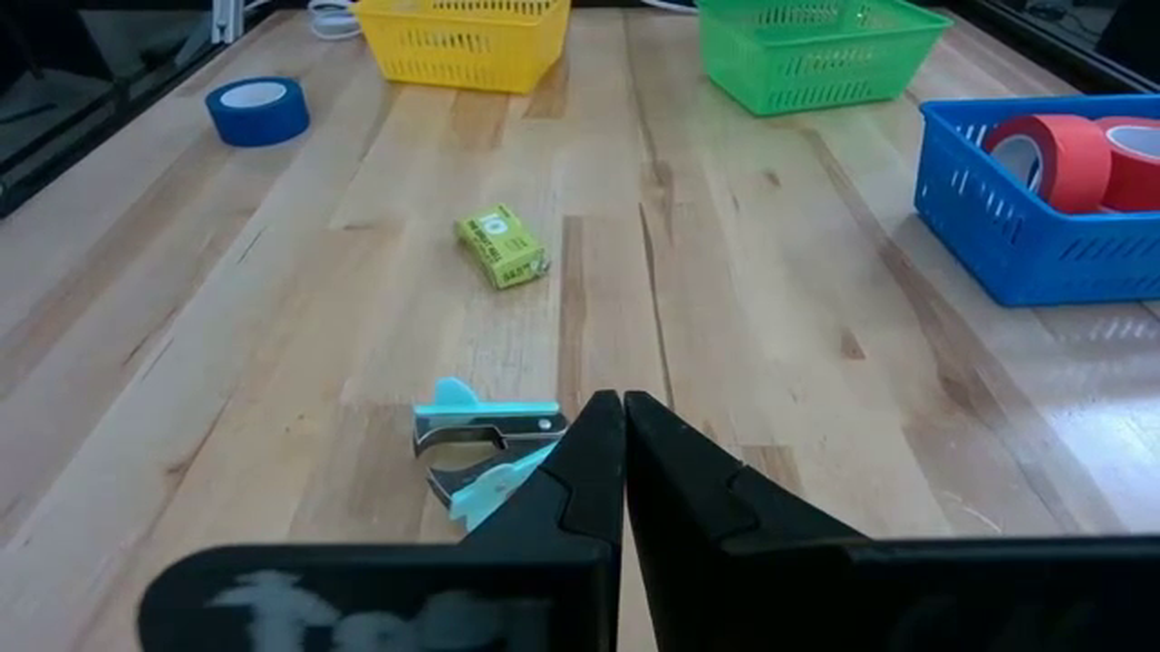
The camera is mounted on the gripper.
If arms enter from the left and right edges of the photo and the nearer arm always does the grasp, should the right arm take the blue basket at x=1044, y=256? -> yes
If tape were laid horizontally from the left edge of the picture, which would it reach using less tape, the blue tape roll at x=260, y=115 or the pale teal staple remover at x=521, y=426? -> the blue tape roll
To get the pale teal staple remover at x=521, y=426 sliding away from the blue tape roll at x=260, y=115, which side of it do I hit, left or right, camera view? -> left
